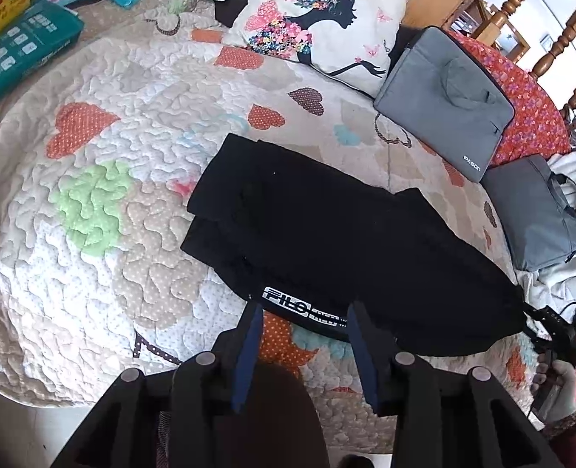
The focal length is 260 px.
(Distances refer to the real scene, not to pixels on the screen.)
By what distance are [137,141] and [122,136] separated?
0.021 m

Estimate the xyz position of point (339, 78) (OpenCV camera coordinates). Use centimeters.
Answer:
(10.5, -34.0, 48.9)

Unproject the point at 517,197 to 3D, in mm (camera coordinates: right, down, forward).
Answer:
(660, -114, 534)

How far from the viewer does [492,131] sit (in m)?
0.513

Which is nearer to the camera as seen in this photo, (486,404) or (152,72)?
(486,404)

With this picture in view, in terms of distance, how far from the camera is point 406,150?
480mm

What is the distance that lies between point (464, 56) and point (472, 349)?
24.60 inches

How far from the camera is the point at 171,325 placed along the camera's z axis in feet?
0.625

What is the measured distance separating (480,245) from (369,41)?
1.635 feet

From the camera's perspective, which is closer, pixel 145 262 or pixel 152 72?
pixel 145 262

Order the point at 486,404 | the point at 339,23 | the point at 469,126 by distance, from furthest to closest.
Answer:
the point at 469,126
the point at 339,23
the point at 486,404

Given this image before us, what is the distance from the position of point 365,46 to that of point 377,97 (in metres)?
0.125

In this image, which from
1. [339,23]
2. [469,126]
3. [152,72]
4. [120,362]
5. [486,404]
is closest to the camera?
[486,404]

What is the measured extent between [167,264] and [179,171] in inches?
4.03

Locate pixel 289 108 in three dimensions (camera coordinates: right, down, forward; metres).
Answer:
(0.000, -0.205, 0.394)

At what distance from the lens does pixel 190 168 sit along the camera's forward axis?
25.8 cm

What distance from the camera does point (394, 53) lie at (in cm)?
46.1

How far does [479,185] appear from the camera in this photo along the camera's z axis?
60.3 cm

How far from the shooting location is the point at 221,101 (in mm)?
335

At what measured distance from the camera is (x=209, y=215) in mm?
219

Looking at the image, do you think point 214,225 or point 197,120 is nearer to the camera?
point 214,225

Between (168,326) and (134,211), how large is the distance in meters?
0.104

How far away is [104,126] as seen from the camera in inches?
8.90
